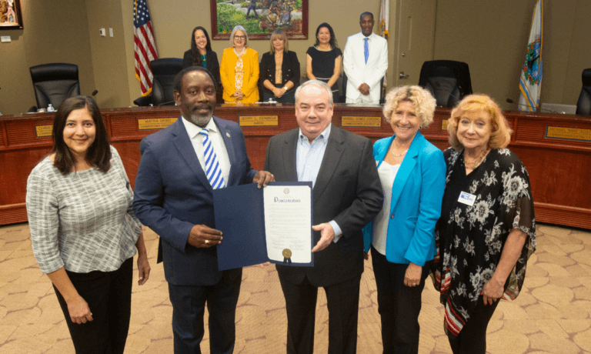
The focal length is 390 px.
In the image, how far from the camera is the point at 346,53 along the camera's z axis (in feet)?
16.4

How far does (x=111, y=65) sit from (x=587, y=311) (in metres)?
7.67

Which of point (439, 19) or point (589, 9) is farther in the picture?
point (439, 19)

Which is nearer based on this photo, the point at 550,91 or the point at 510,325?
the point at 510,325

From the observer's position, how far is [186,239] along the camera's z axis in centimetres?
146

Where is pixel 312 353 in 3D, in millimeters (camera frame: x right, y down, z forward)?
(77, 818, 1791)

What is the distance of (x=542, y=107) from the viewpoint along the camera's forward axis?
5.10 metres

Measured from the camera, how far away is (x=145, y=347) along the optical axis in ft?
7.26

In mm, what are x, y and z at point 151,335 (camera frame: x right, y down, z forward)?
(-867, 951, 2324)

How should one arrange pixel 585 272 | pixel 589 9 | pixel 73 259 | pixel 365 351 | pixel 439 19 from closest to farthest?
pixel 73 259, pixel 365 351, pixel 585 272, pixel 589 9, pixel 439 19

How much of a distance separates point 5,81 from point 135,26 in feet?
7.29

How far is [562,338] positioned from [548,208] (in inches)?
74.8

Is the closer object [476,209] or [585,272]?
[476,209]

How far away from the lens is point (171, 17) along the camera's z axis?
6.88 m

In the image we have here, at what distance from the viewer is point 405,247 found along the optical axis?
5.46 feet

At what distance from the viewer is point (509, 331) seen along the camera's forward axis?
2.34 meters

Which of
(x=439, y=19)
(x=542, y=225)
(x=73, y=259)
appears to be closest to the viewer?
(x=73, y=259)

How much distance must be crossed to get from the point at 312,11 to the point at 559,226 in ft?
16.4

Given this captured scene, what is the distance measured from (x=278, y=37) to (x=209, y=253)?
12.8ft

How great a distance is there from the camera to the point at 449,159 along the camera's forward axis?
1.75 metres

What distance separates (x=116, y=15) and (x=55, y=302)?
18.8 feet

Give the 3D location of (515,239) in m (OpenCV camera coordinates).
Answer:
(0.87, 0.25, 1.53)

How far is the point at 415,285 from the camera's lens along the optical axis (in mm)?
1669
